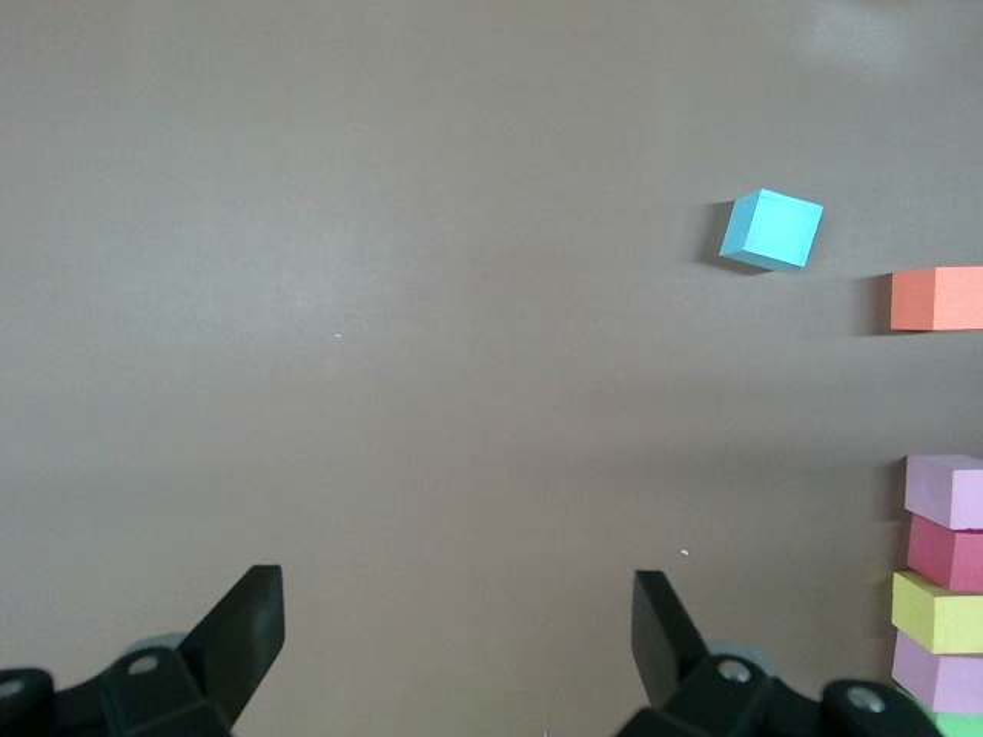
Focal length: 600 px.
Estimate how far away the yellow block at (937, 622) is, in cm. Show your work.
Actual size: about 6.4 cm
Edge pixels: (937, 585), (937, 653)
Size in pixels = 653 - 585 = 68 px
Depth = focal length * actual size / size in pixels = 600 * 6.4 / 68 = 56.5 cm
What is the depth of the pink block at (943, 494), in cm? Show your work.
Actual size: about 7.0 cm
Edge pixels: (943, 456), (943, 525)
Size in pixels = 525 - 456 = 69 px
Depth = focal length * actual size / size in pixels = 600 * 7.0 / 69 = 60.9 cm
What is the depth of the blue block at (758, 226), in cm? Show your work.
Actual size: about 8.0 cm
Edge pixels: (730, 218), (811, 242)
Size in pixels = sqrt((811 - 730)^2 + (242 - 218)^2) = 84 px
Depth = focal length * actual size / size in pixels = 600 * 8.0 / 84 = 57.1 cm
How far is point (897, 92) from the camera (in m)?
0.60
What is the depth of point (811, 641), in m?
0.65
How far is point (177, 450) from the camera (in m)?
0.63
